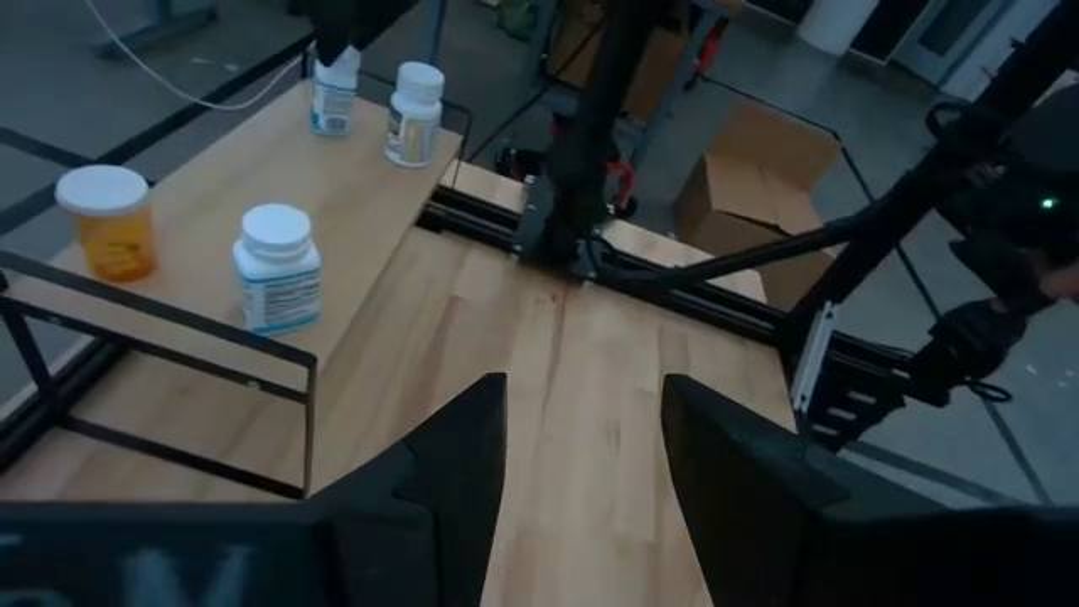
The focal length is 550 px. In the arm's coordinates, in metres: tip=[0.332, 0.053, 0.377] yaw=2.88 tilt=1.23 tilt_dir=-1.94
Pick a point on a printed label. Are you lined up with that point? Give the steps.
Printed label: pixel (282, 297)
Where the gripper would land, going straight down: below the picture
Gap right in the picture ≈ -0.134 m
Gap up in the picture ≈ 0.205 m
Picture right, in the arm's axes = (cos(yaw), sin(yaw)) = (cos(2.88), sin(2.88)) = (-0.966, 0.259)
Picture up, in the arm's axes = (-sin(yaw), cos(yaw)) = (-0.259, -0.966)
Move = gap right × picture right + gap up × picture up = -0.134 × (-0.966, 0.259) + 0.205 × (-0.259, -0.966) = (0.076, -0.233) m
Target = tip + move = (0.332, 0.053) + (0.076, -0.233) = (0.408, -0.180) m
Length of the move = √(0.076² + (-0.233)²) = 0.245 m
Lined up (within 0.02 m)? 0.245 ≥ 0.02, so no
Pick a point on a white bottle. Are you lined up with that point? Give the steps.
White bottle: pixel (275, 253)
Where the gripper would land, going straight down: below the picture
Gap right in the picture ≈ -0.137 m
Gap up in the picture ≈ 0.203 m
Picture right, in the arm's axes = (cos(yaw), sin(yaw)) = (cos(2.88), sin(2.88)) = (-0.966, 0.259)
Picture up, in the arm's axes = (-sin(yaw), cos(yaw)) = (-0.259, -0.966)
Move = gap right × picture right + gap up × picture up = -0.137 × (-0.966, 0.259) + 0.203 × (-0.259, -0.966) = (0.080, -0.232) m
Target = tip + move = (0.332, 0.053) + (0.080, -0.232) = (0.412, -0.179) m
Length of the move = √(0.080² + (-0.232)²) = 0.245 m
Lined up (within 0.02 m)? 0.245 ≥ 0.02, so no
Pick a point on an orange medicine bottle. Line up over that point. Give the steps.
Orange medicine bottle: pixel (103, 191)
Where the gripper would land, going straight down: below the picture
Gap right in the picture ≈ -0.250 m
Gap up in the picture ≈ 0.230 m
Picture right, in the arm's axes = (cos(yaw), sin(yaw)) = (cos(2.88), sin(2.88)) = (-0.966, 0.259)
Picture up, in the arm's axes = (-sin(yaw), cos(yaw)) = (-0.259, -0.966)
Move = gap right × picture right + gap up × picture up = -0.250 × (-0.966, 0.259) + 0.230 × (-0.259, -0.966) = (0.182, -0.287) m
Target = tip + move = (0.332, 0.053) + (0.182, -0.287) = (0.514, -0.234) m
Length of the move = √(0.182² + (-0.287)²) = 0.340 m
Already lined up (within 0.02 m)? 0.340 ≥ 0.02, so no
